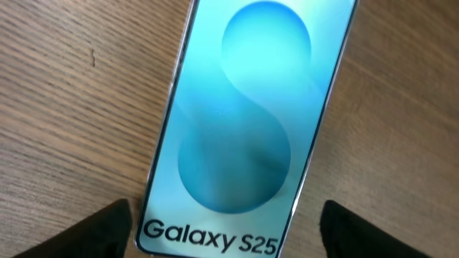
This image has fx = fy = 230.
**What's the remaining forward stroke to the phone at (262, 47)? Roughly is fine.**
0.04 meters.

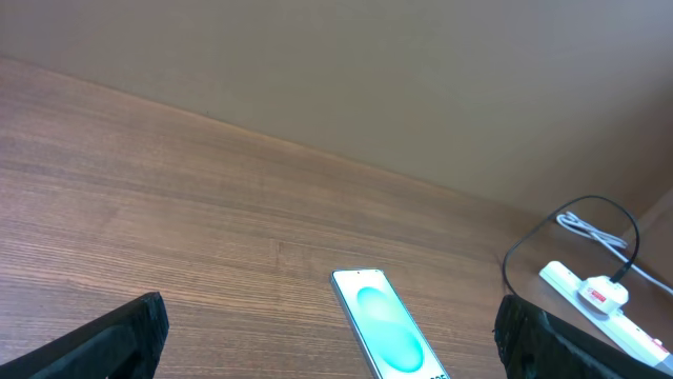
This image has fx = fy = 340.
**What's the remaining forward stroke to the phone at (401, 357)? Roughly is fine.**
0.14 meters.

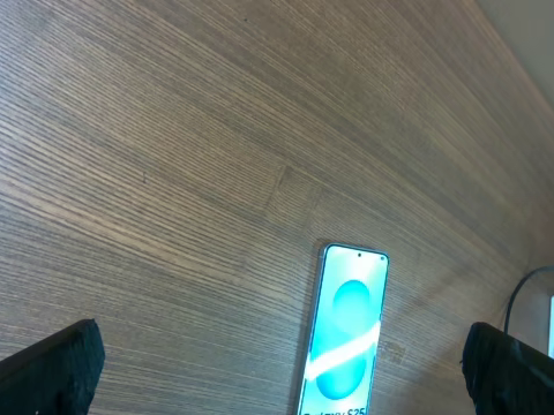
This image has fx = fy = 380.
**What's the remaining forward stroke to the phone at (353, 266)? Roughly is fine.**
0.18 meters.

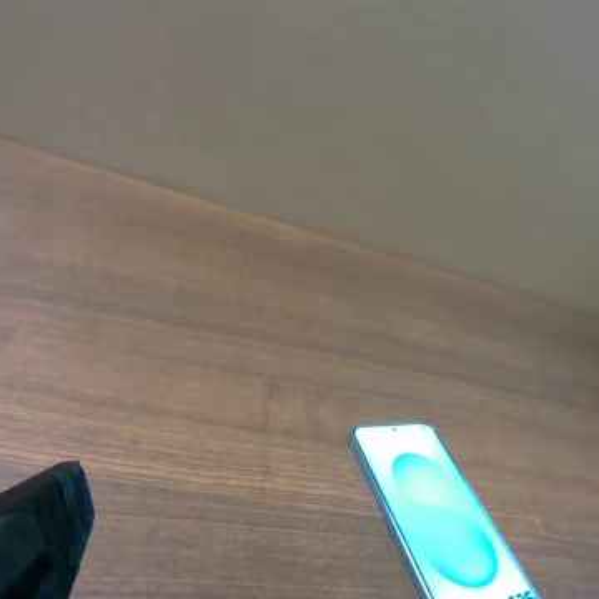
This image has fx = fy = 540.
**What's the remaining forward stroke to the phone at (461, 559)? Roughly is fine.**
0.14 meters.

